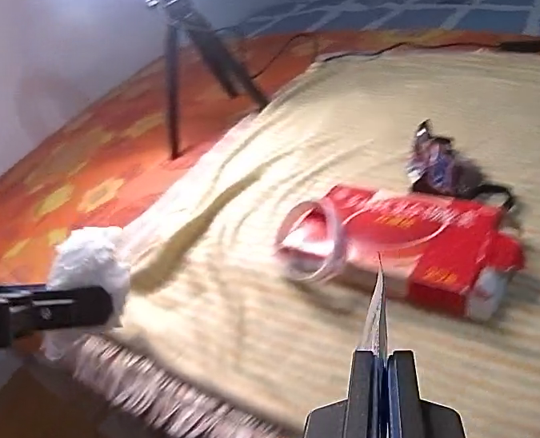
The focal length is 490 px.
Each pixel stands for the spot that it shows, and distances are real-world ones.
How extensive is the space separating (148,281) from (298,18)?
0.83 meters

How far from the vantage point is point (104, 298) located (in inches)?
9.78

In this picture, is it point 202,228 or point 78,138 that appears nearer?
point 202,228

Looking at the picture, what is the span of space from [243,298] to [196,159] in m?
0.25

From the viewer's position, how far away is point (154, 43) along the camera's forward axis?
1.02 metres

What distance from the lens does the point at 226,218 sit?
0.41m

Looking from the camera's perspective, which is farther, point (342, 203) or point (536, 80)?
point (536, 80)

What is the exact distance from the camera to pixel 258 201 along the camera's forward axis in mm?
423

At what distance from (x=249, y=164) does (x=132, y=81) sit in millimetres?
583

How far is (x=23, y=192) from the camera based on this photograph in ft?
2.28

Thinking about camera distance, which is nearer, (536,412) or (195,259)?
(536,412)

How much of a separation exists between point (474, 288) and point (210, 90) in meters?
0.56

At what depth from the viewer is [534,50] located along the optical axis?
0.54m

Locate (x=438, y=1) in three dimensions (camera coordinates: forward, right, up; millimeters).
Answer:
(904, 326, 456)

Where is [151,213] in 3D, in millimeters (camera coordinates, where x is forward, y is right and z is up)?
(478, -118, 6)

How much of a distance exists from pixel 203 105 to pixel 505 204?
1.545 feet

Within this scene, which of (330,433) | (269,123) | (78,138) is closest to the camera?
(330,433)

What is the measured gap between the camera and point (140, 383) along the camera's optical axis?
0.32 metres

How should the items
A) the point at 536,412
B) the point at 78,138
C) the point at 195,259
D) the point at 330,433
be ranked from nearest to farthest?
the point at 330,433 → the point at 536,412 → the point at 195,259 → the point at 78,138

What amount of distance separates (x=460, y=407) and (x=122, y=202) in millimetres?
418

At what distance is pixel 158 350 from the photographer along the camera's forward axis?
32.4 cm

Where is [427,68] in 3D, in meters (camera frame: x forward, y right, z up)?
(0.531, 0.176, 0.177)

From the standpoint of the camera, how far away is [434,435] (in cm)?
8.3
